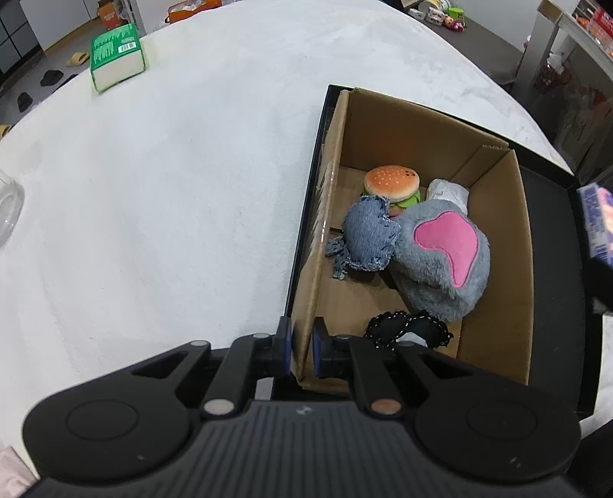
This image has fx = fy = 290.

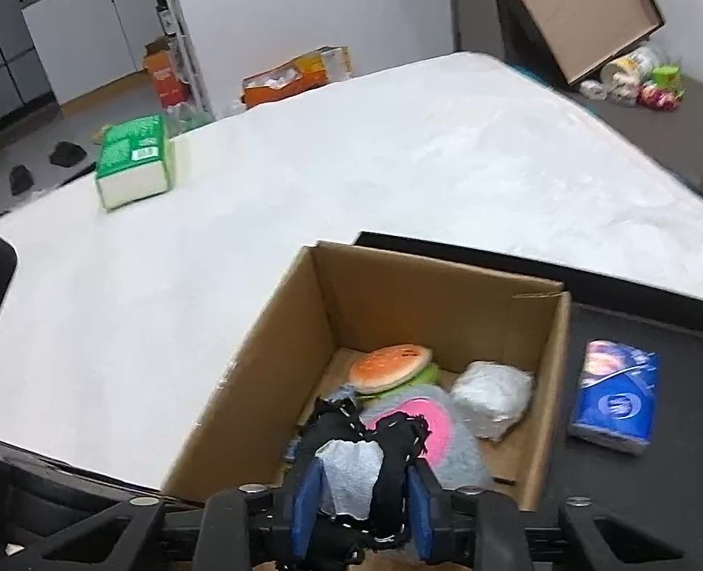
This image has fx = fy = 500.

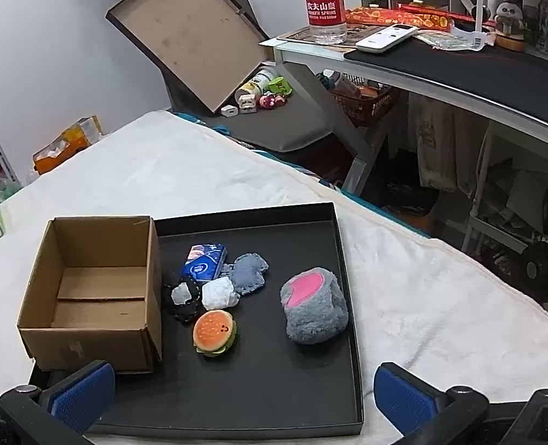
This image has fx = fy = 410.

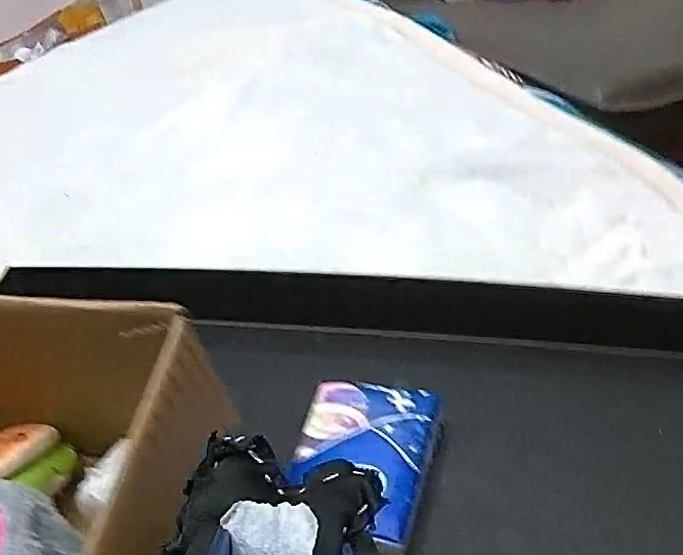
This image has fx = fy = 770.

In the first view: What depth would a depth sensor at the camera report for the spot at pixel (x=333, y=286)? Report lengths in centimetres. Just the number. 21.0
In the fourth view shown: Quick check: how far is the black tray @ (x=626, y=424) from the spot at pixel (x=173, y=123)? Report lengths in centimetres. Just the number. 37.4
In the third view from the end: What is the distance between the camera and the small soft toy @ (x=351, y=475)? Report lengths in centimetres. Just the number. 12.6
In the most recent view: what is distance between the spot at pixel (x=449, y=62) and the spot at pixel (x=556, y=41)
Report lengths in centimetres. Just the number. 14.5
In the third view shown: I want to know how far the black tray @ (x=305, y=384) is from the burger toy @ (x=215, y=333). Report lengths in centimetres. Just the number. 11.2
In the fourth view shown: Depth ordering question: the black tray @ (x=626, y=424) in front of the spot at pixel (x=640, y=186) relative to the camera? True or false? true
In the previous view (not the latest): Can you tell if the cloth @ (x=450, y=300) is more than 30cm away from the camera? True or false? true
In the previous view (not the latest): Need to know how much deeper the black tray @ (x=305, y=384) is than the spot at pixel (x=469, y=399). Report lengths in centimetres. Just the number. 30.6
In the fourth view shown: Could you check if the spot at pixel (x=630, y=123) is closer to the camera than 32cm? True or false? false
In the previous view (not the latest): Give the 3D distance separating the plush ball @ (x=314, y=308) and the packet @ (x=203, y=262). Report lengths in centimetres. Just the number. 18.5
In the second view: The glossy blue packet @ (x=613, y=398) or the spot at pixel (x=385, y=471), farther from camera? glossy blue packet @ (x=613, y=398)
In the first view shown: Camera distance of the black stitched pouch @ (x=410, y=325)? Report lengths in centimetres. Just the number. 18.2
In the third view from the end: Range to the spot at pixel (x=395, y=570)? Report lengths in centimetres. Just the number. 21.8
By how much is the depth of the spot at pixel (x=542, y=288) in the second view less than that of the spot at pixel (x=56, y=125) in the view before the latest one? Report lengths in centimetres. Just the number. 132.8
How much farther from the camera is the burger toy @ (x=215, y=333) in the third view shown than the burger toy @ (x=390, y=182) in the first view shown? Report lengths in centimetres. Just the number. 22.2
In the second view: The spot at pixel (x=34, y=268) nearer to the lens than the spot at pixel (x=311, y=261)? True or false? false
